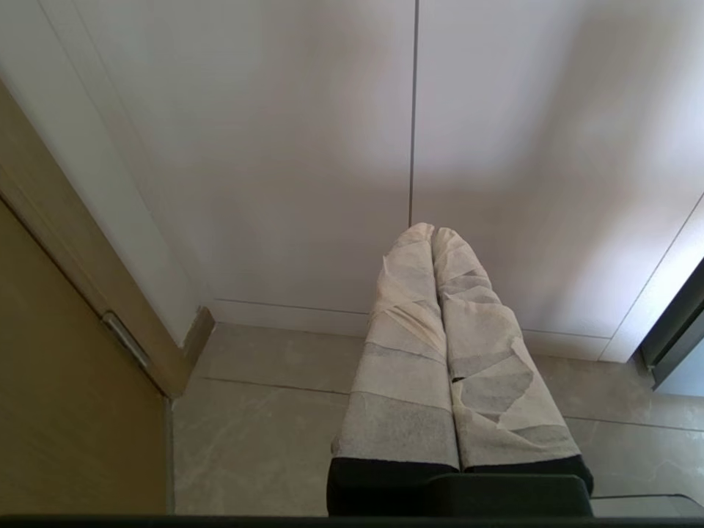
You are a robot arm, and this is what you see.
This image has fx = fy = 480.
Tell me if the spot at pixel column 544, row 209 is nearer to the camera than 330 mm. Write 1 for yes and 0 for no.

0

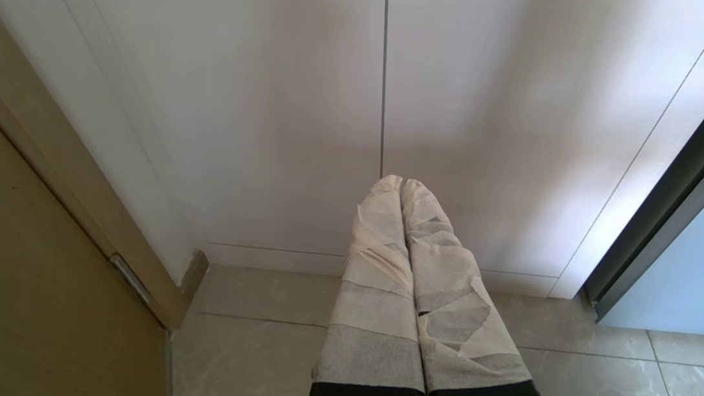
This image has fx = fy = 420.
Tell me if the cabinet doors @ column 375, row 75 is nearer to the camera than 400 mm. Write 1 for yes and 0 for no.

0

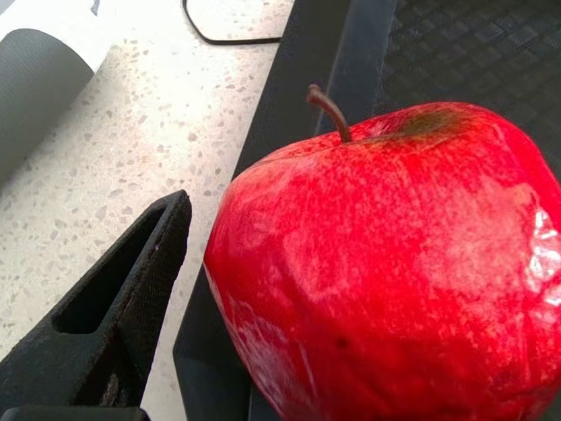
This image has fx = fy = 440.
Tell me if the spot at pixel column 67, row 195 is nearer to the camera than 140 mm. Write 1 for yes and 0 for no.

0

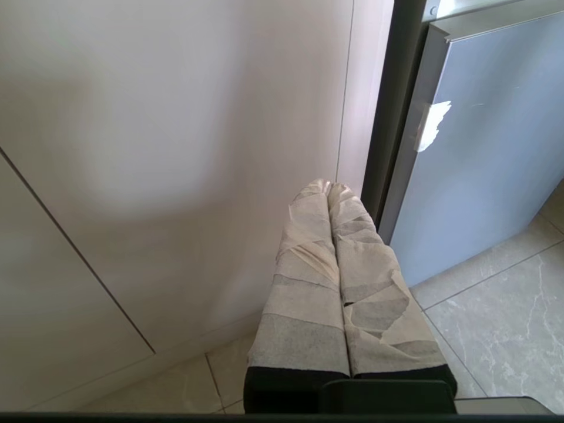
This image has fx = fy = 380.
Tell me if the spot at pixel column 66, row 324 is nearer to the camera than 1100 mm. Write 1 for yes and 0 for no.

1

